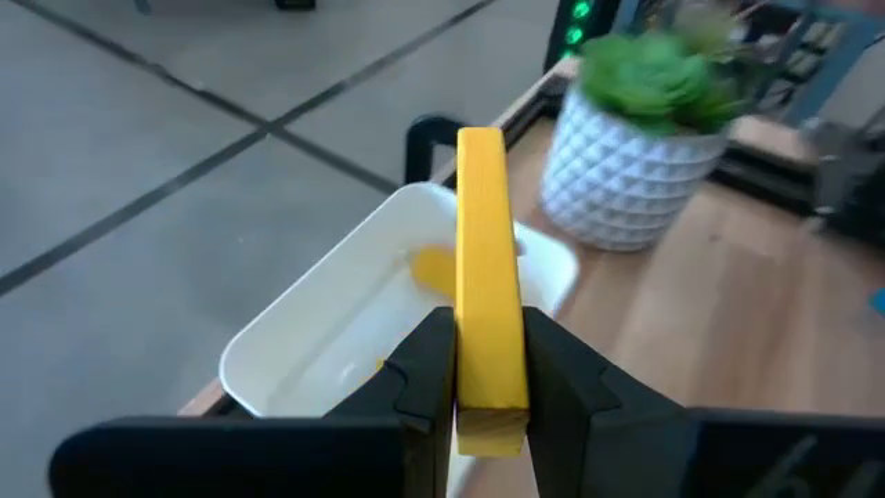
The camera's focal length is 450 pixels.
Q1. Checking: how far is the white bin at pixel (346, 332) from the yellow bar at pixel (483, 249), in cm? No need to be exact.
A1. Just about 25 centimeters.

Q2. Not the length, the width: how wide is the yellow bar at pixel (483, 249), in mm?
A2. About 15 millimeters, judging by the image.

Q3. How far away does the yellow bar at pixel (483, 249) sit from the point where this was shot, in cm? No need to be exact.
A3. About 11 centimeters from the camera.

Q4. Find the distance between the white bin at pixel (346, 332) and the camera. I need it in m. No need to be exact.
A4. Depth: 0.34 meters.

